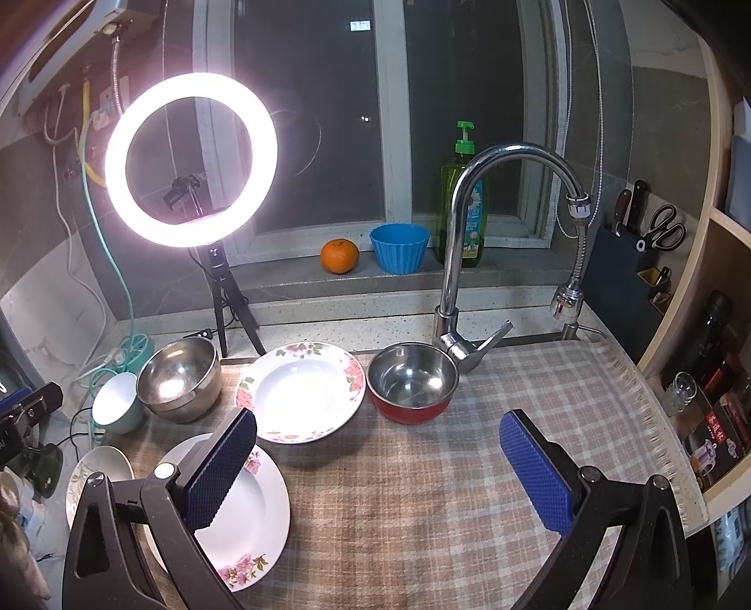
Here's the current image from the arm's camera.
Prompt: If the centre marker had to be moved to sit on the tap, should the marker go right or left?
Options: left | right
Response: right

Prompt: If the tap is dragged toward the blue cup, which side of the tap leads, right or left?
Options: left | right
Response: left

